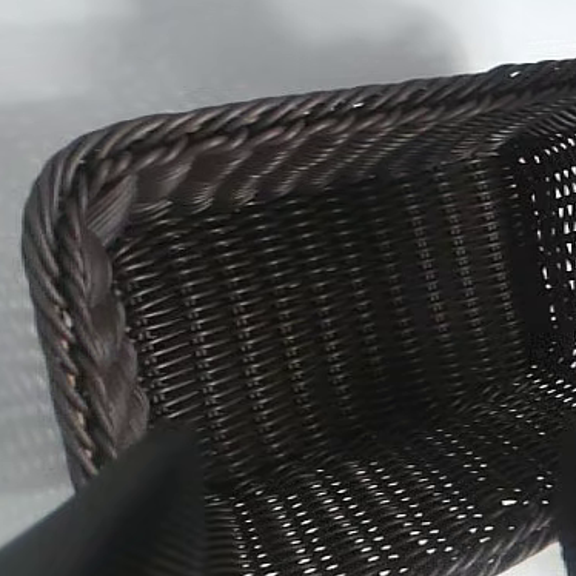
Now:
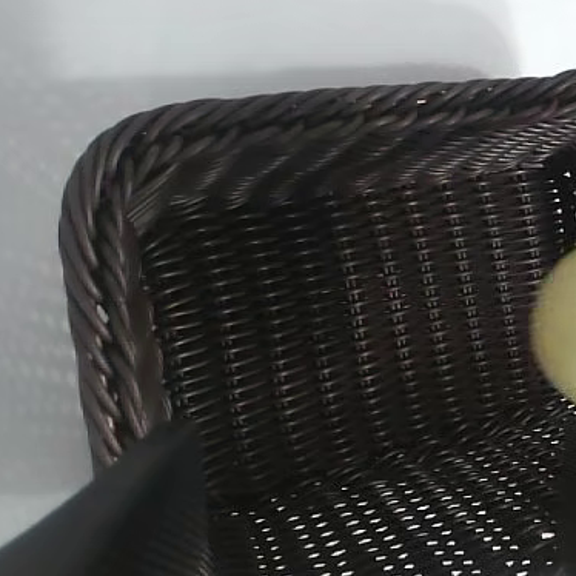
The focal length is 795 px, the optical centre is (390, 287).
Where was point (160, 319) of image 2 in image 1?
[133, 320]
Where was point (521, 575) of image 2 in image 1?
[483, 540]
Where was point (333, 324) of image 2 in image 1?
[300, 316]
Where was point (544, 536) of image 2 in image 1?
[505, 503]
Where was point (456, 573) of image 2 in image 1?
[423, 542]
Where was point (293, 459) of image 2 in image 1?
[269, 446]
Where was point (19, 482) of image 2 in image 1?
[8, 480]
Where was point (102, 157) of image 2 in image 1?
[58, 175]
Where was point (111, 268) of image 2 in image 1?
[72, 277]
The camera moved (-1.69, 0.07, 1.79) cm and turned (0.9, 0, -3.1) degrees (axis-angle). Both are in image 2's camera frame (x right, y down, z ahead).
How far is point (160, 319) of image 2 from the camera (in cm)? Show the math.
Match in image 1: (133, 320)
Lens distortion: small
Without the rotation = (133, 320) rotated by (-0.9, 0, 3.1) degrees = (131, 319)
Disparity in x = 131 − 160 = -29 px
Pixels from centre = 131 − 390 = -259 px
Depth = (focal length × move right − pixels from centre × move ahead) ÷ disparity = (795 × (-1.69) − (-259) × 1.79) ÷ (-29) = (-1343.55 − (-463.61)) ÷ (-29) = -879.94 ÷ (-29) = 30.3 cm
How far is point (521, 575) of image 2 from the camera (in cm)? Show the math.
Match in image 1: (483, 540)
Lens distortion: small
Without the rotation = (483, 540) rotated by (-0.9, 0, 3.1) degrees = (469, 559)
Disparity in x = 469 − 521 = -52 px
Pixels from centre = 469 − 390 = 79 px
Depth = (focal length × move right − pixels from centre × move ahead) ÷ disparity = (795 × (-1.69) − 79 × 1.79) ÷ (-52) = (-1343.55 − 141.41) ÷ (-52) = -1484.96 ÷ (-52) = 28.6 cm
